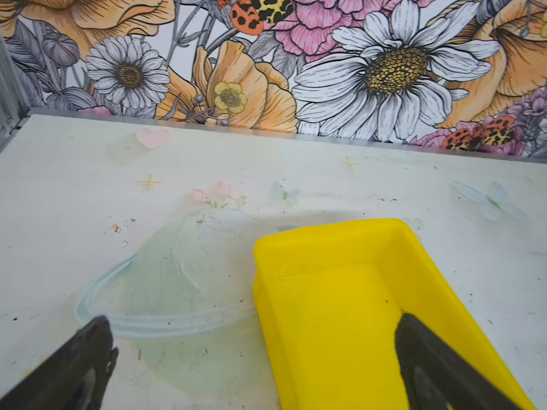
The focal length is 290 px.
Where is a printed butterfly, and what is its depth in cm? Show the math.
Location: (493, 132)
Opposite edges: (443, 143), (511, 128)
Size in pixels = √((511 - 443)² + (143 - 128)²) = 70 px
True size ≈ 13.9 cm
Distance = focal length · true size / size in pixels = 290 · 13.9 / 70 = 57.6 cm
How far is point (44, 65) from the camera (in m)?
0.459
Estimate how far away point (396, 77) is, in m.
0.507
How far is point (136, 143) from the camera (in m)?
0.452
